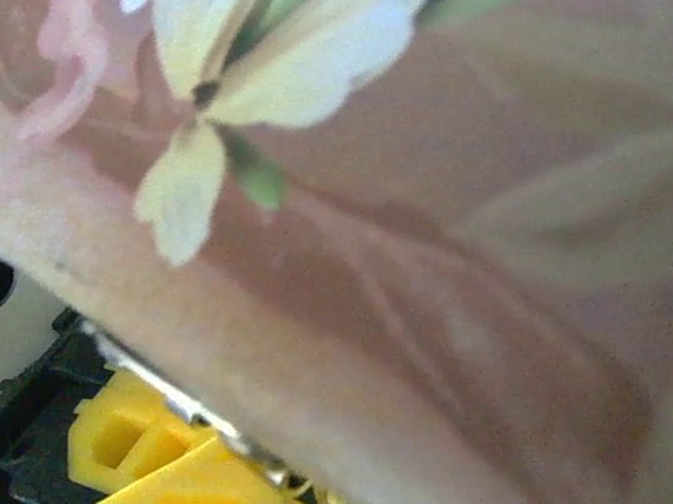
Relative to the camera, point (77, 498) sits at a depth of 12.3 cm.
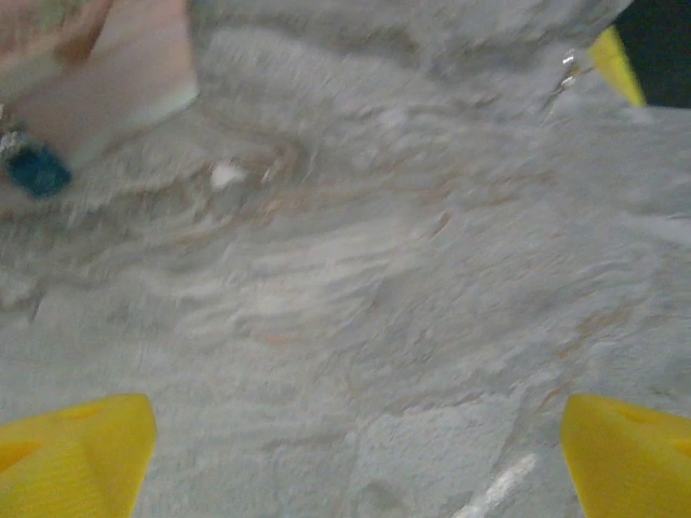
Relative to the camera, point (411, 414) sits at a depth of 24.3 cm.
